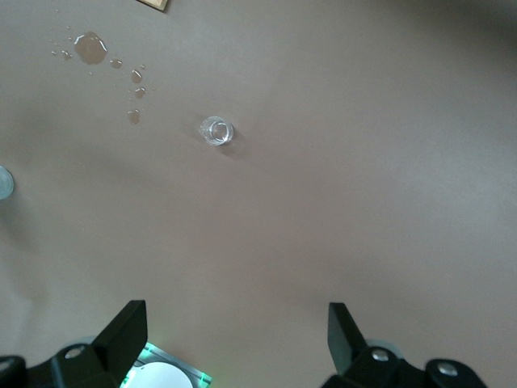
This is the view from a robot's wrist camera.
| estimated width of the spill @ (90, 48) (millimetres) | 52 |
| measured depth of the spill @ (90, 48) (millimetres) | 584 |
